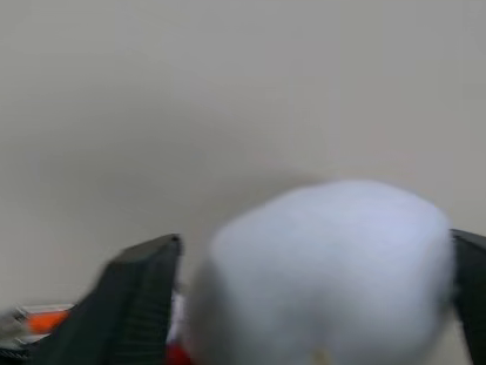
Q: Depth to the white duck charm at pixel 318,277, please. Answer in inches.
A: It's 3.3 inches away.
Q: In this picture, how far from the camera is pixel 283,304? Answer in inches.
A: About 3.4 inches.
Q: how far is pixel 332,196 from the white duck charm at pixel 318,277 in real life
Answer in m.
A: Close to 0.019 metres.
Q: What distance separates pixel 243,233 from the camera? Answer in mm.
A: The depth is 95 millimetres.
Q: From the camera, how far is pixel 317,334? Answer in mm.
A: 88 millimetres.
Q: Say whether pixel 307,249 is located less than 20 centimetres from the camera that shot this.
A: Yes.
